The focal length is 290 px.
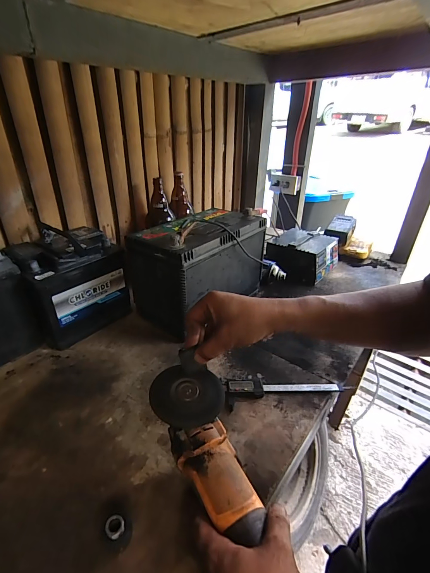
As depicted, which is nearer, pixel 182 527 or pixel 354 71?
pixel 182 527

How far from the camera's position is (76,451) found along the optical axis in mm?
398

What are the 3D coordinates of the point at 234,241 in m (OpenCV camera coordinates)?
(0.039, -0.097, 0.625)

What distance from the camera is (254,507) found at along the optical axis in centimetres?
30.1

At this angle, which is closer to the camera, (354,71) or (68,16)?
(68,16)

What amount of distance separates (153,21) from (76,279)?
562 mm

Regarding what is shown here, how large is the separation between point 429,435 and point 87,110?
1729mm

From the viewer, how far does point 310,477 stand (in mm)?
1186

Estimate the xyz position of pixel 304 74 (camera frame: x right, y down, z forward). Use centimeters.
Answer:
(29.1, -70.5, 99.6)

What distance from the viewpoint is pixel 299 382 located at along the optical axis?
52.2cm

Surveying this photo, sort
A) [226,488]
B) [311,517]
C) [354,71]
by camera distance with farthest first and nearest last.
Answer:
[311,517] > [354,71] > [226,488]

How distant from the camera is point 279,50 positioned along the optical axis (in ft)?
3.036

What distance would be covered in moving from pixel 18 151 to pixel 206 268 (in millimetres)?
460

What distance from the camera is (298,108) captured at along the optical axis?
1130 mm

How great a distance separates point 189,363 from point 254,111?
1030mm

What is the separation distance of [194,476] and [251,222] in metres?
0.523

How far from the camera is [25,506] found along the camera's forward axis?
33.5 centimetres

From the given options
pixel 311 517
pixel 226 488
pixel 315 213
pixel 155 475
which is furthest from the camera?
pixel 315 213

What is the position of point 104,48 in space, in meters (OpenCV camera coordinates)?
(-0.240, -0.510, 0.608)

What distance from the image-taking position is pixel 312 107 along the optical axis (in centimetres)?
109.8

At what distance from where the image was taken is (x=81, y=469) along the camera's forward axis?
0.378 metres

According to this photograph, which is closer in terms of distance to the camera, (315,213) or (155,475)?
(155,475)

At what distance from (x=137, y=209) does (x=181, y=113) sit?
1.080ft
